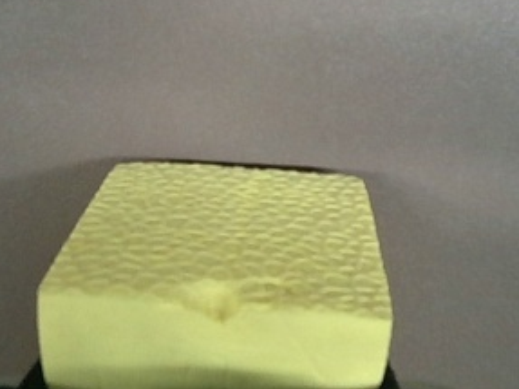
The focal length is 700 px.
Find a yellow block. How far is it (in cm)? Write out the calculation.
Pixel: (217, 317)
Edges: (40, 344), (387, 344)
Apparent span = 387 - 40 = 347 px
Actual span ≈ 5.8 cm
Distance from the camera = focal length * actual span / apparent span = 700 * 5.8 / 347 = 11.7 cm
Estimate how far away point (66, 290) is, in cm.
11.6
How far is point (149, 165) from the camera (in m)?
0.168
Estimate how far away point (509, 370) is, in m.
0.190
